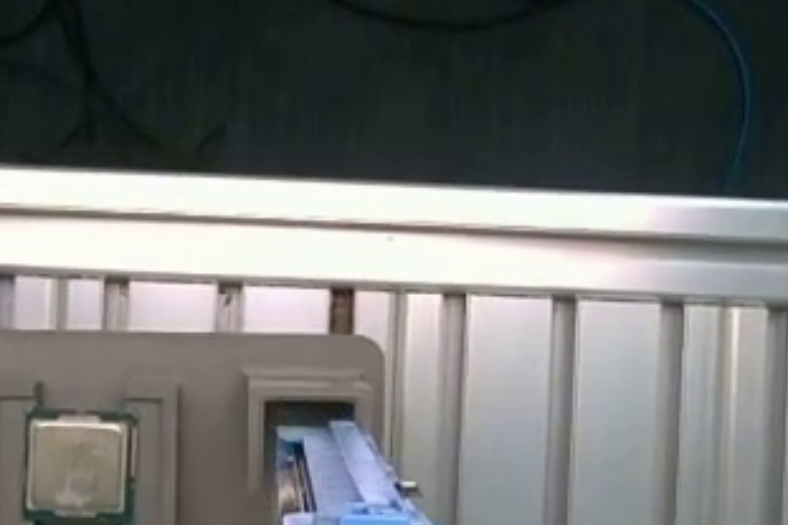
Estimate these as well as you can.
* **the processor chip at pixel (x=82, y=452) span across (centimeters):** 3.3
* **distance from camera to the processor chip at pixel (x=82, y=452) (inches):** 13.0
